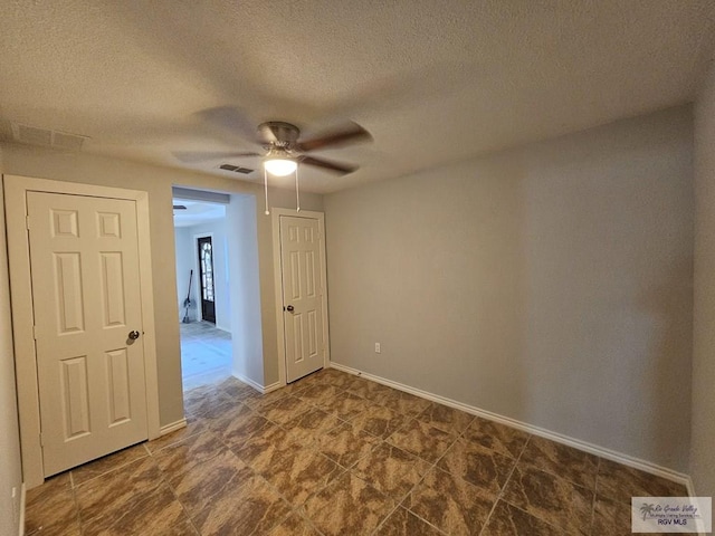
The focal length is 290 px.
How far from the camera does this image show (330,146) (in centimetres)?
181

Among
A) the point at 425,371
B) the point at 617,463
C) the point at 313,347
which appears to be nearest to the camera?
the point at 617,463

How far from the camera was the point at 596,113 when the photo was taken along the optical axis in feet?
5.85

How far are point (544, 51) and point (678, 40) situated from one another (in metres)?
0.52

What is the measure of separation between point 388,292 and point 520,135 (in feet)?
6.23

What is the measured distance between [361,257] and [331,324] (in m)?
1.07

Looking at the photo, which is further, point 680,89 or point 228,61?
point 680,89

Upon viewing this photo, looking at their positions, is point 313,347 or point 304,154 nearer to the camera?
point 304,154

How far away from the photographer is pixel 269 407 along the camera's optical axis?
293 cm

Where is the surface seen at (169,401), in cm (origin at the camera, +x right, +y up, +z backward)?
(-168, -119, -256)

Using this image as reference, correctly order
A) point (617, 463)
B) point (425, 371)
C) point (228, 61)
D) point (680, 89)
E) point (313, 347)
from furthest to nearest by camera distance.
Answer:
point (313, 347)
point (425, 371)
point (617, 463)
point (680, 89)
point (228, 61)

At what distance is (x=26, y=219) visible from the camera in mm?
1914

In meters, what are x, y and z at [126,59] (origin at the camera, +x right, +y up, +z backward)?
(-0.96, 0.86, -1.19)

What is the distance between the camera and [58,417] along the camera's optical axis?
204 cm

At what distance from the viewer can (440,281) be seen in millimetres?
2822

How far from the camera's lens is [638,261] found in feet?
6.13

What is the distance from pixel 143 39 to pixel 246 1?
46 cm

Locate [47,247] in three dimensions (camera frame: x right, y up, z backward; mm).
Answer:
(-2153, 144, -1994)

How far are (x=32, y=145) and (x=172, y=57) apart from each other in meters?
1.62

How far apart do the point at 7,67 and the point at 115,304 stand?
1627 millimetres

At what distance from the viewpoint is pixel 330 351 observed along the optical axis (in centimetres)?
396

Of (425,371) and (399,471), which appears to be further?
(425,371)

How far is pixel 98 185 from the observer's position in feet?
7.18
